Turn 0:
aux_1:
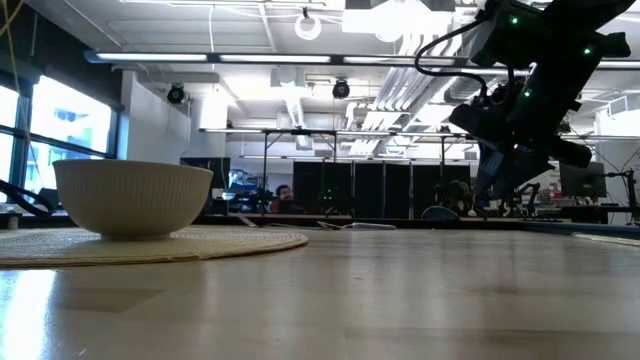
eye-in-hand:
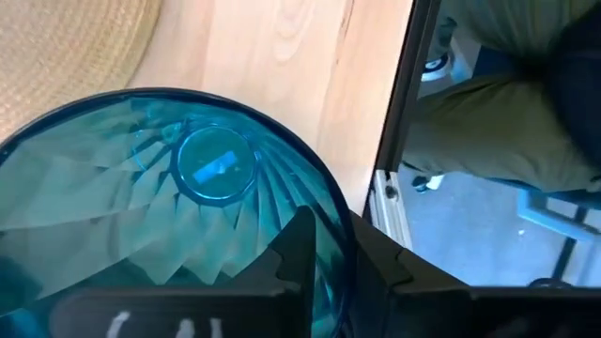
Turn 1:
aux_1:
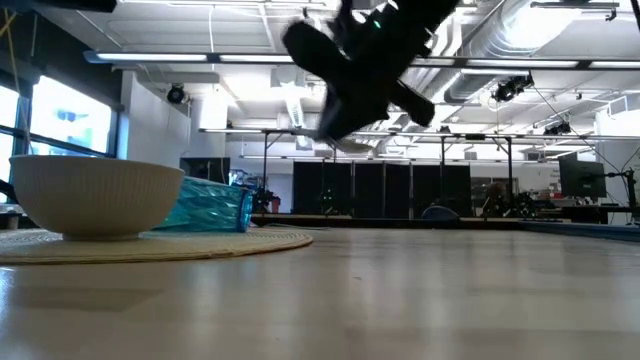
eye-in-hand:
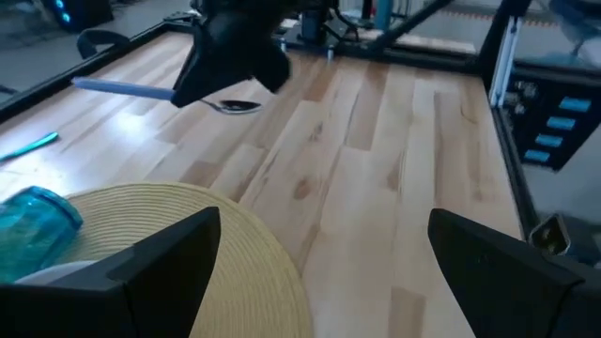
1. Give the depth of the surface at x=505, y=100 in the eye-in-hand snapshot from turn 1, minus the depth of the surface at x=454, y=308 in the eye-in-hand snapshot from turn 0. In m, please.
0.592 meters
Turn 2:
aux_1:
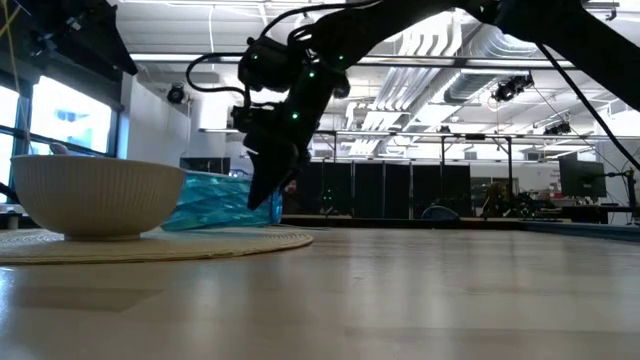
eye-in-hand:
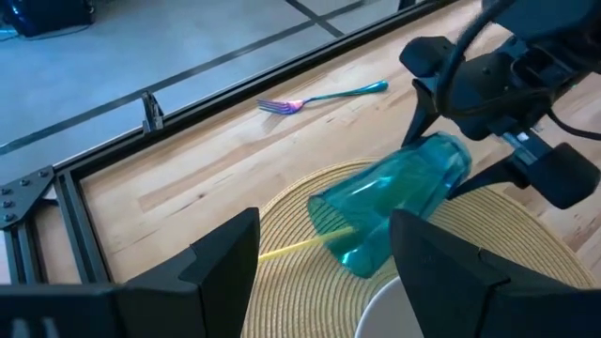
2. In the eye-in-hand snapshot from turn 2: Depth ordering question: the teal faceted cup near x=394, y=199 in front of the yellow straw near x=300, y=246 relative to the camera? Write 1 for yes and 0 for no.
1
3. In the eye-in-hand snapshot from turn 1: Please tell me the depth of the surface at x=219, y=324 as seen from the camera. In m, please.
0.266 meters
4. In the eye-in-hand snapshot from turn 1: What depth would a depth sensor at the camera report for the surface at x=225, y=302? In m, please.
0.279 meters
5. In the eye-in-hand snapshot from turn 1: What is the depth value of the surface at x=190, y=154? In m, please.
0.429 meters
